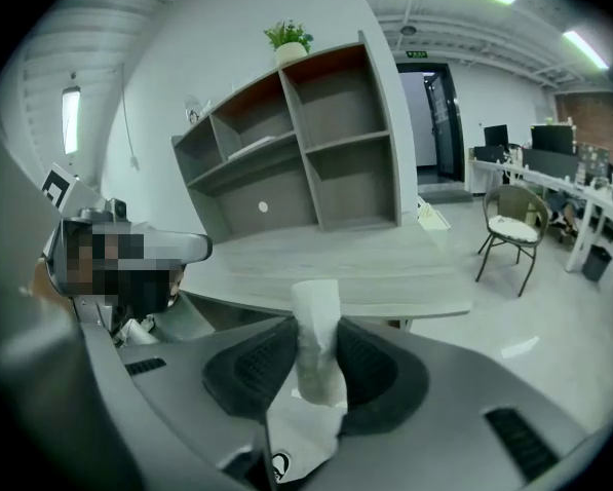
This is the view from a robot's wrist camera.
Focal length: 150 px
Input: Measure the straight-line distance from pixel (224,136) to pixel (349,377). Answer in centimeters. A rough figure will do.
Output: around 74 cm
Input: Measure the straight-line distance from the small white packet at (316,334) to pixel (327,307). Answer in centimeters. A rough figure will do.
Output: around 2 cm
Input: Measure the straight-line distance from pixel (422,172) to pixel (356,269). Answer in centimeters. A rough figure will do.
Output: around 385 cm
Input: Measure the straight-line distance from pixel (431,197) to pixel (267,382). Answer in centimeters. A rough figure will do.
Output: around 342 cm
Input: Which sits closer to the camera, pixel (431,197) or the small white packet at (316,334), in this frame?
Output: the small white packet at (316,334)
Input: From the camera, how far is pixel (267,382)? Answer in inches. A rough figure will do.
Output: around 3 in
